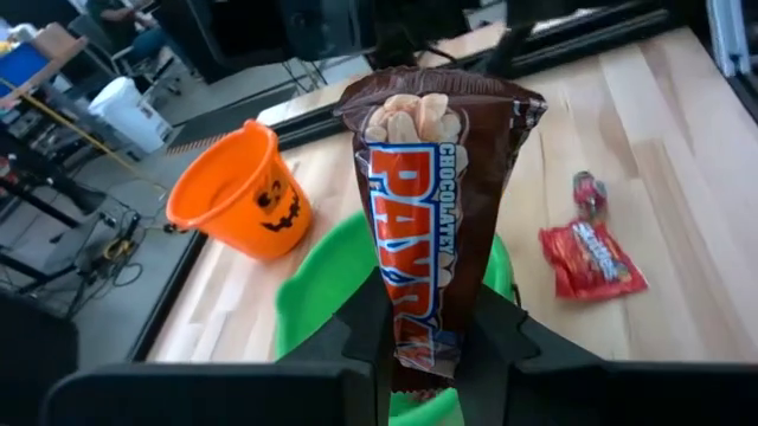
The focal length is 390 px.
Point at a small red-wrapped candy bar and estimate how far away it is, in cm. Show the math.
Position in the image: (598, 276)
Endpoints: (581, 221), (603, 298)
Apparent span = sqrt((603 - 581)^2 + (298 - 221)^2) = 80 px
Physical span ≈ 7.1 cm
Distance = focal length * physical span / apparent span = 390 * 7.1 / 80 = 34.6 cm
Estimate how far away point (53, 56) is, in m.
3.395
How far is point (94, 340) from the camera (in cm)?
221.6
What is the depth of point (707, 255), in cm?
29.6
